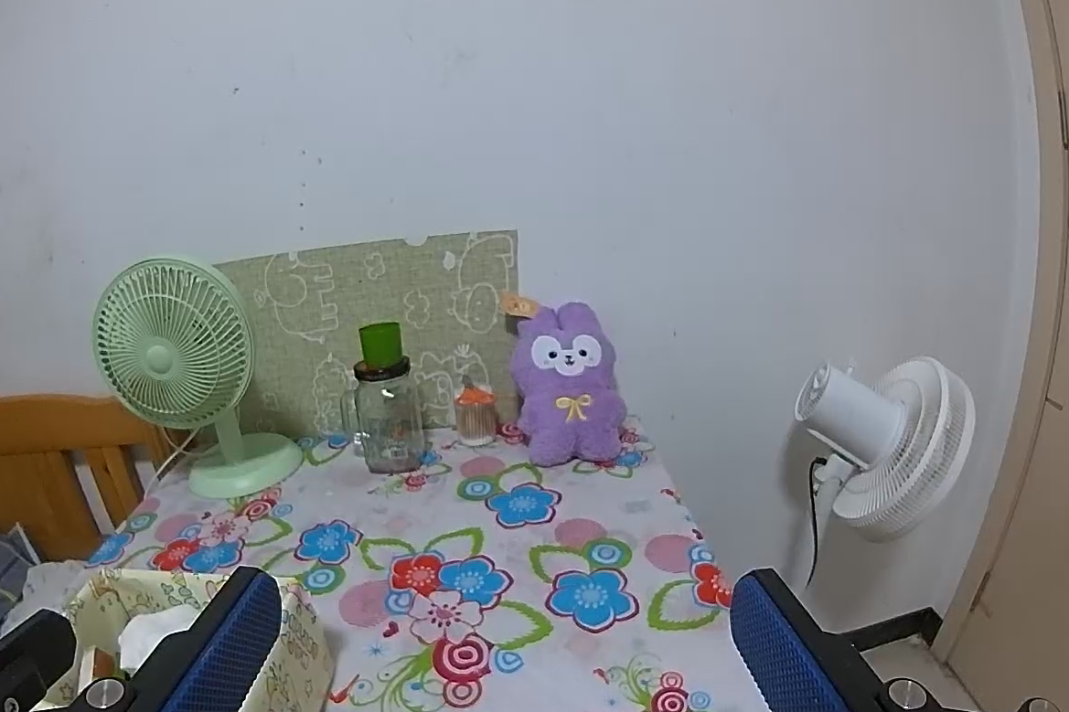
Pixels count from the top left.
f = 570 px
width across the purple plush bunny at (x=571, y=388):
5 inches
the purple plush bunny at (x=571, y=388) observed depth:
27 inches
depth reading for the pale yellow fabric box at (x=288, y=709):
12 inches
